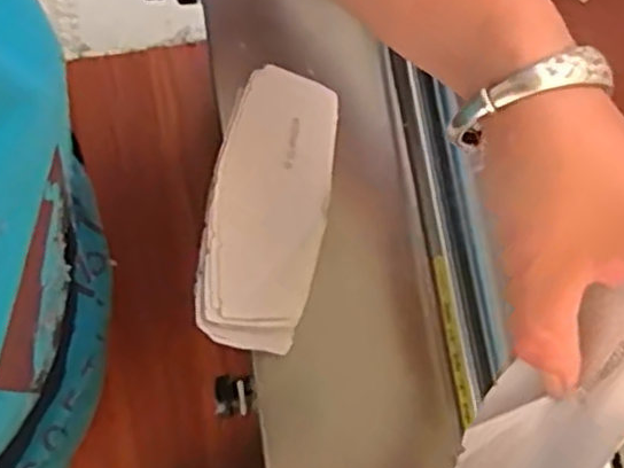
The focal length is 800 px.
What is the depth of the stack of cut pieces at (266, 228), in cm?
41.9
